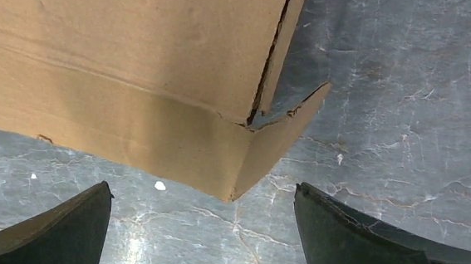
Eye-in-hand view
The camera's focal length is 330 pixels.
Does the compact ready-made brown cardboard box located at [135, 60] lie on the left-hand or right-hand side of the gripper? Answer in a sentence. From the hand's current position, the compact ready-made brown cardboard box located at [135, 60] is to the left.
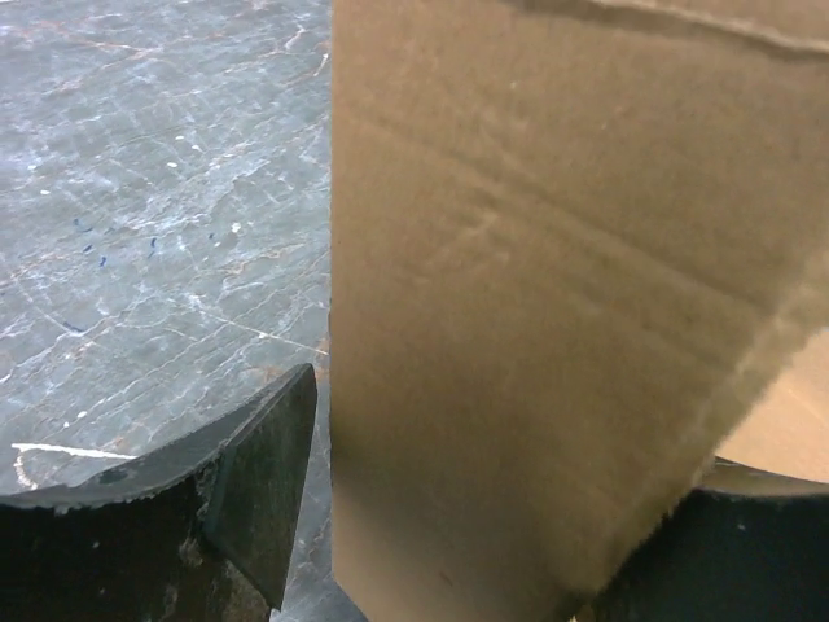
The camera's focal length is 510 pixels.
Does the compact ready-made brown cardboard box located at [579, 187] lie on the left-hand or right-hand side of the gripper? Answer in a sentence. From the hand's current position, the compact ready-made brown cardboard box located at [579, 187] is to the right.
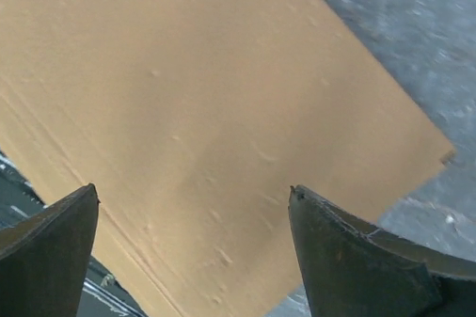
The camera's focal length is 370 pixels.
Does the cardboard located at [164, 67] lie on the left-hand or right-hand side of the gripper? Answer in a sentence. From the hand's current position, the cardboard located at [164, 67] is to the left.
